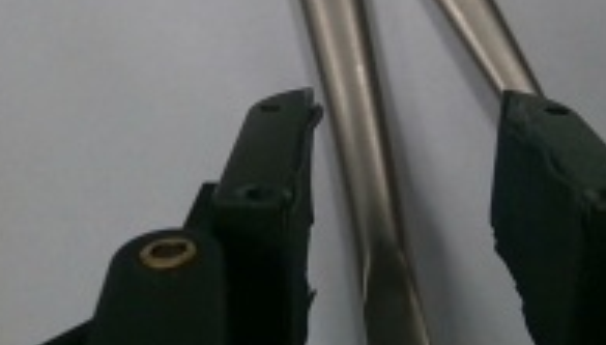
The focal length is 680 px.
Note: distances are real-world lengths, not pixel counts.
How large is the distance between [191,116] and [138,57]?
17mm

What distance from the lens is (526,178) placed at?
8.6 cm

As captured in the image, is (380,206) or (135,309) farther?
(380,206)

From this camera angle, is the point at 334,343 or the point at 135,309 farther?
the point at 334,343

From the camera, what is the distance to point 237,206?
74mm

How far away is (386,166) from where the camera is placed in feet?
0.437

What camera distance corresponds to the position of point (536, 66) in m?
0.134

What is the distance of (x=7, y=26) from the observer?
0.141 metres

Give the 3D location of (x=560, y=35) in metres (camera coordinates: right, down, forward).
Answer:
(0.053, -0.028, 0.134)

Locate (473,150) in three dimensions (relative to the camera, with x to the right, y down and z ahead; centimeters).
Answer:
(3.4, -0.4, 13.3)

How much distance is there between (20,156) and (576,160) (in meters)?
0.108

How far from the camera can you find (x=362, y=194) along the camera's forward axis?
0.133 meters

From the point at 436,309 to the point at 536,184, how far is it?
54 millimetres

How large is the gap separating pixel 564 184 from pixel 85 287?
0.316 ft

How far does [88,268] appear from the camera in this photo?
0.450ft

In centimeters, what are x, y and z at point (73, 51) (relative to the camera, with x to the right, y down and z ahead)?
(-4.7, -2.5, 14.0)

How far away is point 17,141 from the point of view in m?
0.140

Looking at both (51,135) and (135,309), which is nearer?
(135,309)

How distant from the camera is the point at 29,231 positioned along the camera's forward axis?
0.454 feet

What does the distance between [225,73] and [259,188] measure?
2.56 inches

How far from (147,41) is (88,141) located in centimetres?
2.3
